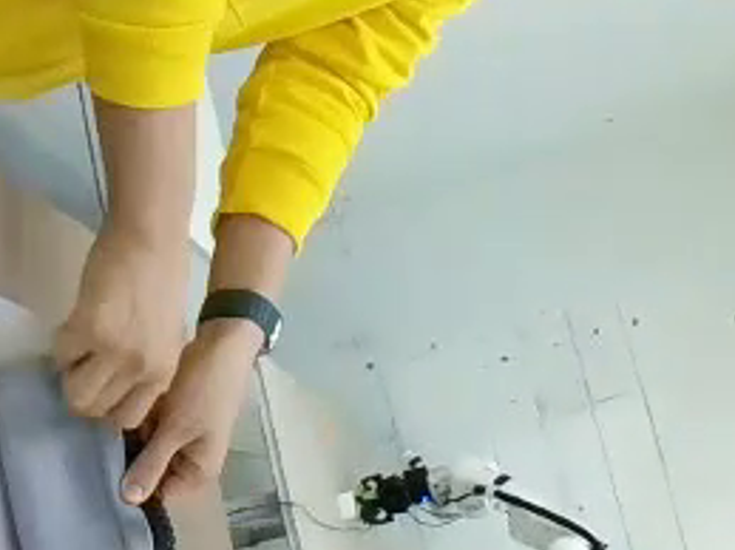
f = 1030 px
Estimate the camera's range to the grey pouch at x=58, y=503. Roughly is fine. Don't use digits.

Sixty-seven centimetres

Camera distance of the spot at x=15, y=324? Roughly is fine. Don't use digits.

Sixty-four centimetres

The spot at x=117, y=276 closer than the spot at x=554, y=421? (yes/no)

Yes

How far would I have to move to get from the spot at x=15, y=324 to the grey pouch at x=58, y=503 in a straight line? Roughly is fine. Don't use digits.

Thirteen centimetres

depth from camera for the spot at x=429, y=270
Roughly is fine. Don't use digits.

Three hundred seventy-nine centimetres

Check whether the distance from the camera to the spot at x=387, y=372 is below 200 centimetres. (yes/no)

No

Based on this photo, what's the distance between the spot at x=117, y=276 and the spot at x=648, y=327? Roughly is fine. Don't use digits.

Three hundred fifteen centimetres

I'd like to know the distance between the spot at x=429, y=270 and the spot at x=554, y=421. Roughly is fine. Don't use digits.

Seventy-one centimetres

